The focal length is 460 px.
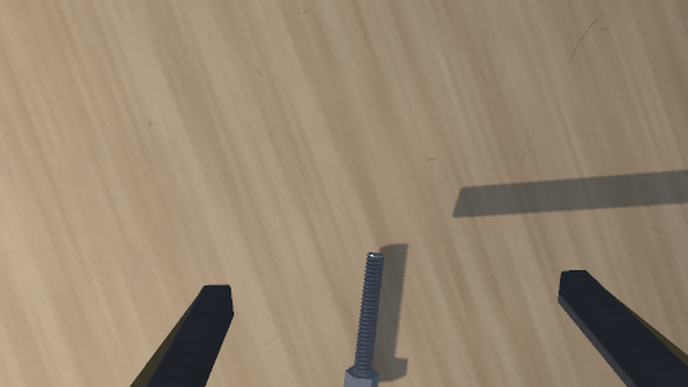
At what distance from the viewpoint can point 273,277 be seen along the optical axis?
0.494 feet

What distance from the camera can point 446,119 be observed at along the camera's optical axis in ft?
0.486

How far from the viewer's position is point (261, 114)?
0.148 m

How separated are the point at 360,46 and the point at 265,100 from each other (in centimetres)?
3.5

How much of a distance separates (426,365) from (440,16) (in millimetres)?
114

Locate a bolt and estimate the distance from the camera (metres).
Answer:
[365, 343], 0.145 metres

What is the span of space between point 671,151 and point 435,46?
3.44 inches

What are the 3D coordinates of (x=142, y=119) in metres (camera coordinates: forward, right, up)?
(0.148, -0.063, 0.024)

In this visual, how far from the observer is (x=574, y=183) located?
14.9 centimetres

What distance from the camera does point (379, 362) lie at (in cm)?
15.2

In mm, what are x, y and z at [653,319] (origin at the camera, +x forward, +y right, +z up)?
(152, 105, -42)

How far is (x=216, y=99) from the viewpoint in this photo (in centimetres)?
14.8

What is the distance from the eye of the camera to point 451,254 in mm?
150

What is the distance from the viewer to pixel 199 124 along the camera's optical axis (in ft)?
0.486
